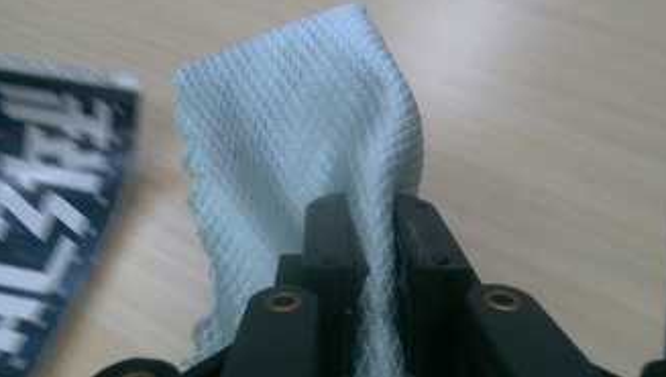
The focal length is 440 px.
**Question:** Need to know the nearer one: the cloth at 302,129 or the surface at 129,270.
**Answer:** the cloth at 302,129

**Question:** what is distance of the surface at 548,217 to the camera
Use centimetres.
**Answer:** 20.6 centimetres

**Question:** What's the depth to the surface at 520,84? Use centimetres.
**Answer:** 25.4 centimetres

**Question:** Is the gap between the camera and the surface at 9,345 smaller than 26 centimetres? Return a boolean.
**Answer:** true

**Question:** The surface at 208,35 vs the surface at 335,270, which is nearer the lens?
**Answer:** the surface at 335,270

**Question:** How distant is the cloth at 302,129 from the surface at 548,217? Use centimetres.
**Answer:** 15.3 centimetres

**Question:** How far is the surface at 96,272 from me, looking through this camera? Use centimetres.
**Answer:** 18.3 centimetres

